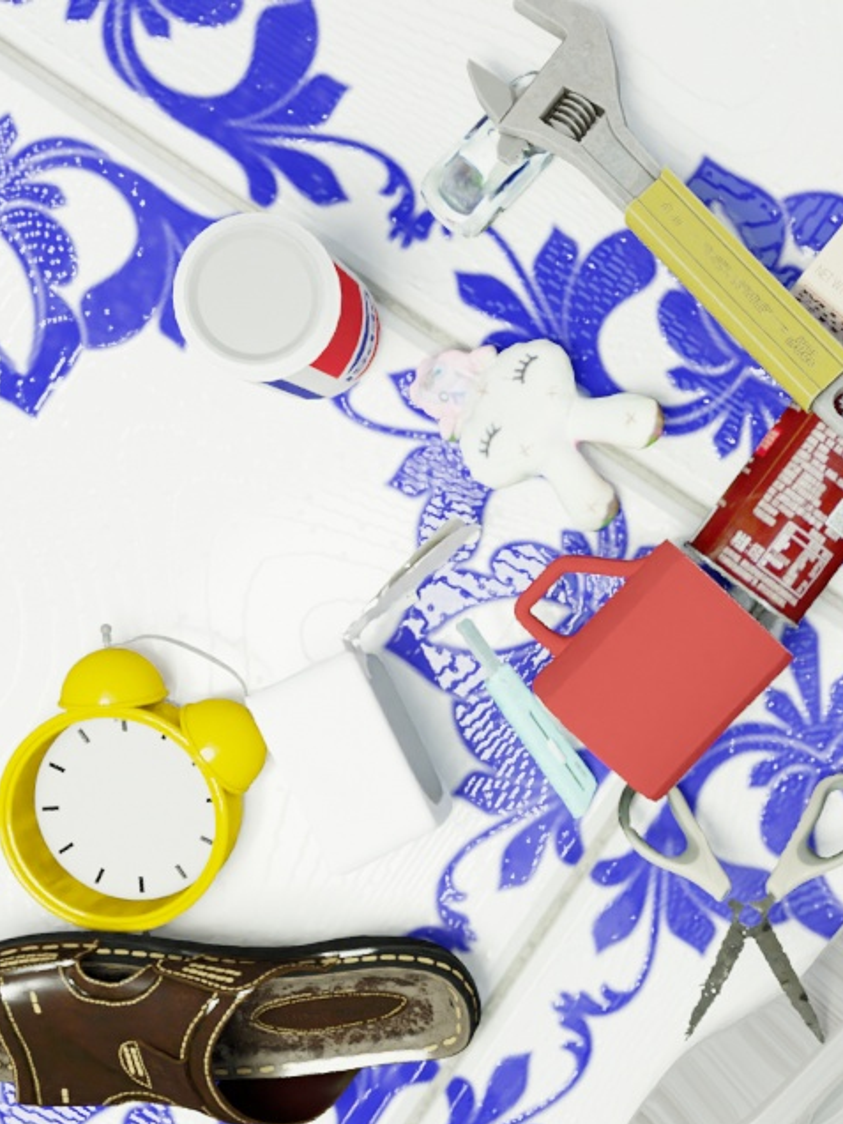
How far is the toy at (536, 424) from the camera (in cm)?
79.3
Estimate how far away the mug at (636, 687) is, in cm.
77.9
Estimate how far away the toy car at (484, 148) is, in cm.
78.7
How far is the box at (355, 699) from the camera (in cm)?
77.2
